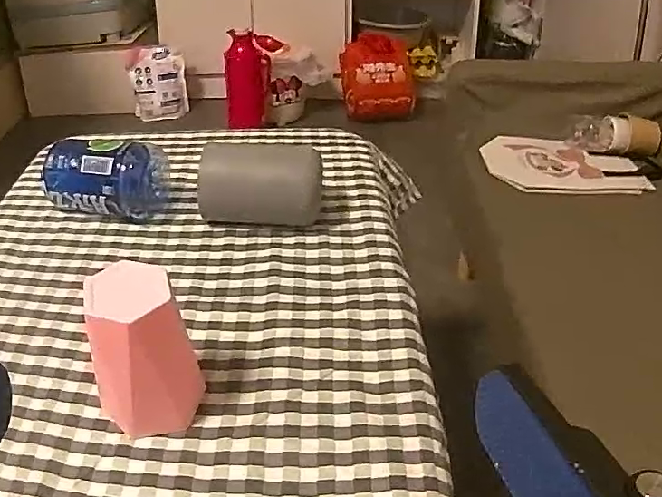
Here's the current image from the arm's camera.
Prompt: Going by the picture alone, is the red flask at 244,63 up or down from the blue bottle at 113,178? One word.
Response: Up.

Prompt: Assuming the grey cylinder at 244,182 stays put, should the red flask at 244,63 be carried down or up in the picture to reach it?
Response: Down.

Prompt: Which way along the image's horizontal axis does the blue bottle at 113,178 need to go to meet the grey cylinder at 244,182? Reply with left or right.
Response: Right.

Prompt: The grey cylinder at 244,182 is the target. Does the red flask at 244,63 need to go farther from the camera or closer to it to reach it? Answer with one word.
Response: Closer.

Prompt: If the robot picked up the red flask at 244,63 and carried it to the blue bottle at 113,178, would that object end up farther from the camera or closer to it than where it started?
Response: Closer.

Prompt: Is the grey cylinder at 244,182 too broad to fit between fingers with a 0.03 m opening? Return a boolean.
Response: True

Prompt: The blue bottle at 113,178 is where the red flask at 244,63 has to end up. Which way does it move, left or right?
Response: Left.

